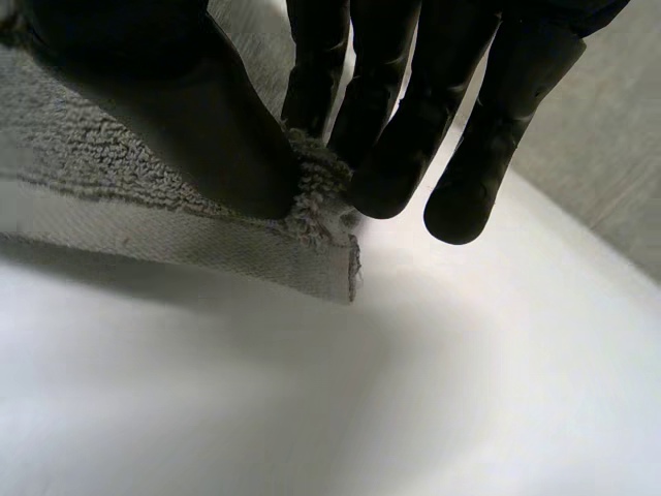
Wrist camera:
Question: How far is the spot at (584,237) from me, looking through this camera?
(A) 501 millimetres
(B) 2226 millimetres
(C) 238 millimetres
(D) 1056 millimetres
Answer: A

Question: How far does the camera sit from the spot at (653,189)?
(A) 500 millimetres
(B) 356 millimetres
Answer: A

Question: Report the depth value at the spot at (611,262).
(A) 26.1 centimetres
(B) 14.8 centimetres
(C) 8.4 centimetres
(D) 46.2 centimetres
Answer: D

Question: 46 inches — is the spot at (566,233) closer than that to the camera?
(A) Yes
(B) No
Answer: A

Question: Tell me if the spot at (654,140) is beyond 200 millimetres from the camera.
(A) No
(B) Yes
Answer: B

